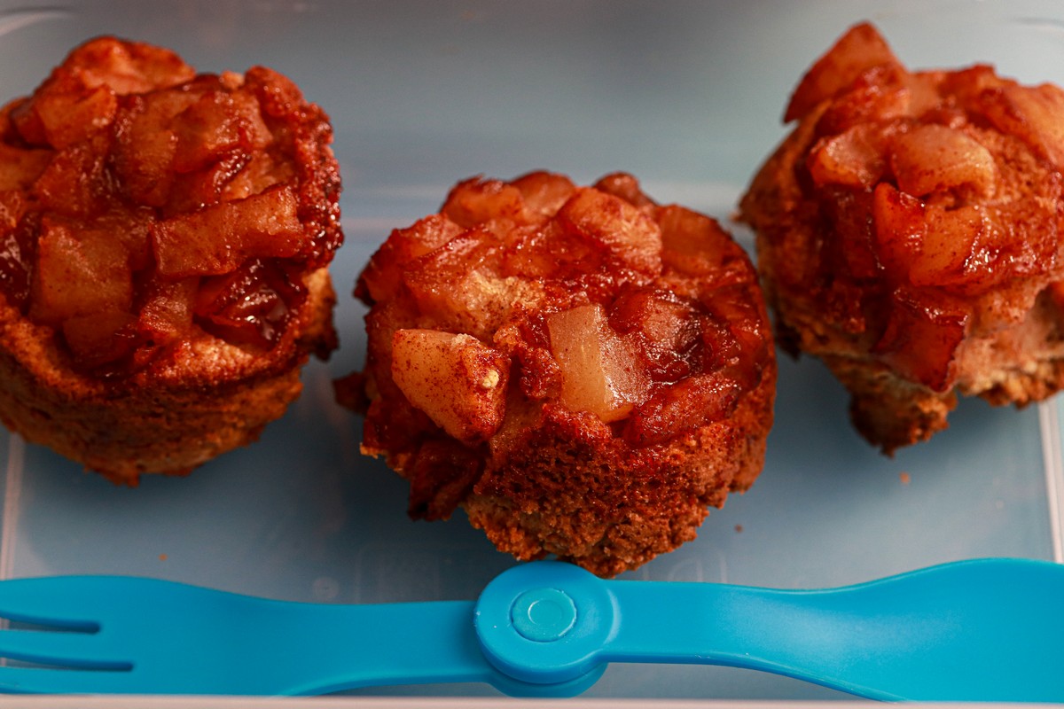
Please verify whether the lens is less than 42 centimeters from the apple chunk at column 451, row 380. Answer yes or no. yes
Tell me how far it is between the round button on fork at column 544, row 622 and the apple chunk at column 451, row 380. 4.1 centimeters
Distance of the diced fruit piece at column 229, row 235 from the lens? 24.5 centimeters
